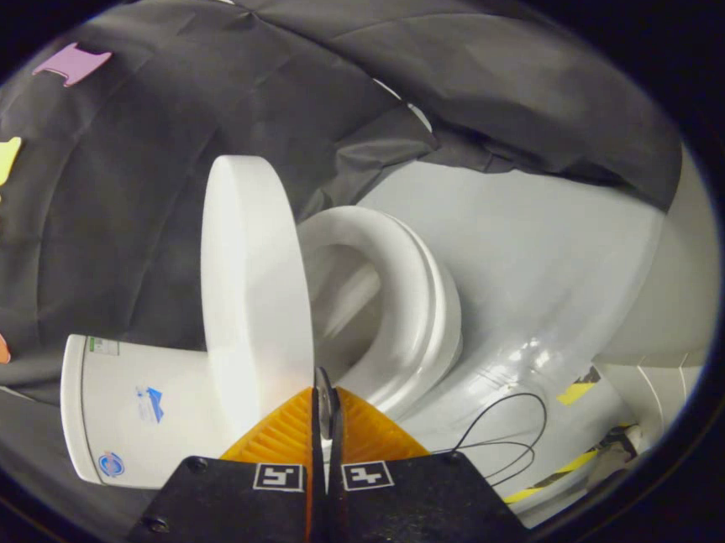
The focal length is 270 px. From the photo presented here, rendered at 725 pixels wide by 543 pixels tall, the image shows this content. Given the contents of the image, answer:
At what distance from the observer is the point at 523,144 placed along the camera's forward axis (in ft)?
1.806

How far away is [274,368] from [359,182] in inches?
37.65

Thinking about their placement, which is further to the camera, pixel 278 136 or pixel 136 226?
pixel 278 136

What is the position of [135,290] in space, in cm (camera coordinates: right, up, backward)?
(-78.4, -6.9, -69.6)

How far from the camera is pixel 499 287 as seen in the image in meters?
0.617

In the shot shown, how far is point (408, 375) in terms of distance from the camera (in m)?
0.242

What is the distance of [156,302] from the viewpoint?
780mm

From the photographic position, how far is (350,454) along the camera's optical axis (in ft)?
0.249

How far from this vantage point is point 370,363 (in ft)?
0.867

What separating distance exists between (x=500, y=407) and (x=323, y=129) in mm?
1070

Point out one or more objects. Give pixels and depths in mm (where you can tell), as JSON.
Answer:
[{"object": "white tank", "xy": [140, 409], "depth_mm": 273}, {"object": "pale glossy floor", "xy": [533, 253], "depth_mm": 605}, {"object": "thin black cable", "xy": [543, 409]}, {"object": "white toilet lid", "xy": [255, 286], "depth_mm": 128}, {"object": "white seat ring", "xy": [410, 300]}]

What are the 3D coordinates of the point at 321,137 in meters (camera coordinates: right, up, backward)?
(-0.128, 0.553, -0.846)

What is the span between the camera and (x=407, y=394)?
24.6 centimetres

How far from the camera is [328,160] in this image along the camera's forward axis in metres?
0.943

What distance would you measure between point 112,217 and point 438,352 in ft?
3.006

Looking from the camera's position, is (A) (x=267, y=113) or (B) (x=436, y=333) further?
(A) (x=267, y=113)

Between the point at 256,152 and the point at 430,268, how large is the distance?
0.803 metres

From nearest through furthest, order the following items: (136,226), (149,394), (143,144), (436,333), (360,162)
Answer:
1. (436,333)
2. (149,394)
3. (143,144)
4. (136,226)
5. (360,162)
